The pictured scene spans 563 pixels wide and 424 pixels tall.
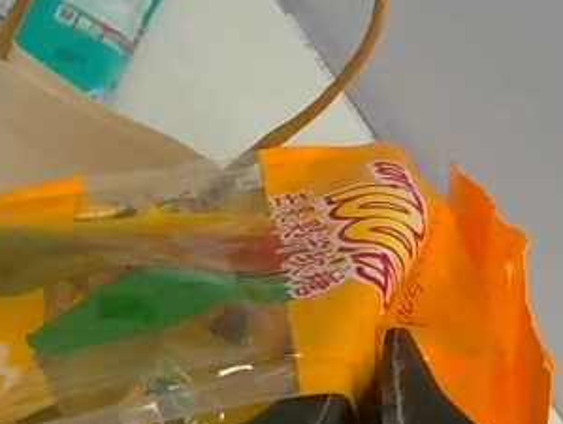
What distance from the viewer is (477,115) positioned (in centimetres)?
56.7

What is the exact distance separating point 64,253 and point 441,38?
447 mm

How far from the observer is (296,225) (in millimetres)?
161

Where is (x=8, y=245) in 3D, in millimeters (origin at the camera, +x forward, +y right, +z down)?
(179, -61, 8)

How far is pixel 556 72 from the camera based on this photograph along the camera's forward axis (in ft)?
1.616

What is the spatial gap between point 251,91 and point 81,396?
0.509 m

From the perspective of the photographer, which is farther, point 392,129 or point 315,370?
point 392,129

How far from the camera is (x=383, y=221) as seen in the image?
159mm

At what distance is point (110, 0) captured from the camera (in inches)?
22.66

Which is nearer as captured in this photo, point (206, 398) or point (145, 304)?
point (206, 398)

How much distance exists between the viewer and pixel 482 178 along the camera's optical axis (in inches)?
23.25

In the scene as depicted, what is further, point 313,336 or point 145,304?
point 145,304

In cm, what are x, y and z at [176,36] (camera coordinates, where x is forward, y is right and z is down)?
(61.8, -8.1, -13.8)

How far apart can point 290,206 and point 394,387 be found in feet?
0.225

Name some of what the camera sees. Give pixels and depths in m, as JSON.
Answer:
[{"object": "pouch", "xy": [160, 311], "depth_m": 0.148}]

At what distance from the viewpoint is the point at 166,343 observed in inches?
5.57

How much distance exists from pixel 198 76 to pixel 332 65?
12.6 centimetres

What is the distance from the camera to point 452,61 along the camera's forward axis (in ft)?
1.845
